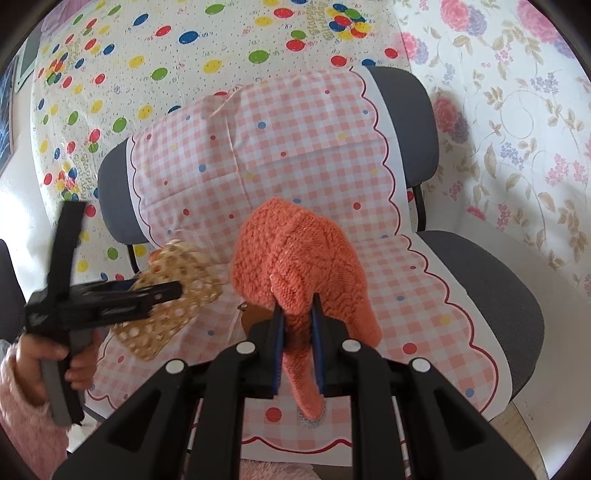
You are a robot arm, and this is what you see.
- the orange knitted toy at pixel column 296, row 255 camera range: 4.5 inches.
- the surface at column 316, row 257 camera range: 4.6 inches.
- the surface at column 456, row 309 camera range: 8.4 inches.
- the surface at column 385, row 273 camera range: 12.4 inches.
